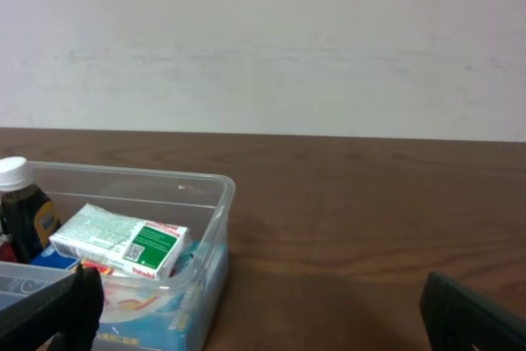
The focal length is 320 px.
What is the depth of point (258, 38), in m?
0.53
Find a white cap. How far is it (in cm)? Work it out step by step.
Pixel: (9, 170)
Edges: (6, 158), (16, 189)
Span in the image = √((16 − 6)² + (189 − 158)²) = 33 px
Physical span ≈ 3.0 cm
Depth = focal length × physical span ÷ span in the image = 320 × 3.0 ÷ 33 = 29.1 cm
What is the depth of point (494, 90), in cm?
53.6
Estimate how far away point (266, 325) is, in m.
0.27
